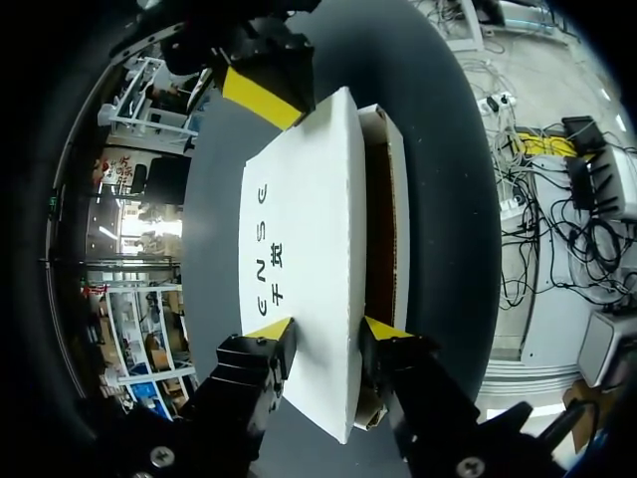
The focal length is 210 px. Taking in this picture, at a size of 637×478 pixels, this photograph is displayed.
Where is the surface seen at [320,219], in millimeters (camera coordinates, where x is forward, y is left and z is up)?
(104, 3, 13)

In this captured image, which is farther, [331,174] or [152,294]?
[152,294]

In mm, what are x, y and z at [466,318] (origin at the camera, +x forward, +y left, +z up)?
(106, -87, -45)

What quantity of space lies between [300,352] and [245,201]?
0.13 m

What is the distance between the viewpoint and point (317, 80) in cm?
19.6

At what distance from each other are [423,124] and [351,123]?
0.07m

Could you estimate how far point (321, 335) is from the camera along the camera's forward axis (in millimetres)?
103

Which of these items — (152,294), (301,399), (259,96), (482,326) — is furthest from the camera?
(152,294)

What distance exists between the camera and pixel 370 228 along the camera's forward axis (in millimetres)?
125

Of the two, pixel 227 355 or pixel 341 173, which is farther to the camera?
pixel 341 173

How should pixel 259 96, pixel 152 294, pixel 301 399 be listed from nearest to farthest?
pixel 259 96, pixel 301 399, pixel 152 294

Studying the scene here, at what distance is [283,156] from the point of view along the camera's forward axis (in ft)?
0.43

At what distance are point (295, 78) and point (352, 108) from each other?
3.9 cm

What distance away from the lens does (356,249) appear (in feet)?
0.32

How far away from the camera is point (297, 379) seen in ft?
0.40

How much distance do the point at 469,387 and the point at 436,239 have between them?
0.360ft

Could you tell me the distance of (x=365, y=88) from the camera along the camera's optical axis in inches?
6.05

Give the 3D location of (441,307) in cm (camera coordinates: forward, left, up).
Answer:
(11.7, -7.3, -3.9)

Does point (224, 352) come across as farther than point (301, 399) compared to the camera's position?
No

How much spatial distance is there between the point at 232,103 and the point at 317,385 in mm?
538

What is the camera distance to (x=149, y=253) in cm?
274.7

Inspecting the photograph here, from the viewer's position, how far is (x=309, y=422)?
188mm

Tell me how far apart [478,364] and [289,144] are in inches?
7.69
